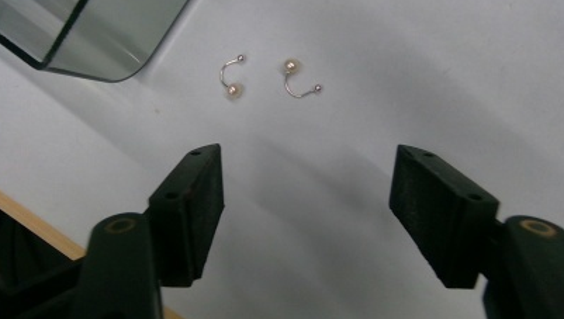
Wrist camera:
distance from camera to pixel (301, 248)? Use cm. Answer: about 13cm
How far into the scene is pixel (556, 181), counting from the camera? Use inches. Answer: about 5in
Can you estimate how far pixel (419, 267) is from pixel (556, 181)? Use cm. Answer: about 6cm
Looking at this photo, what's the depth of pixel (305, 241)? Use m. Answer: about 0.13m
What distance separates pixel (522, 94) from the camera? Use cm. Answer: about 11cm
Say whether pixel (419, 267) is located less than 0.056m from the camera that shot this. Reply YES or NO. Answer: NO
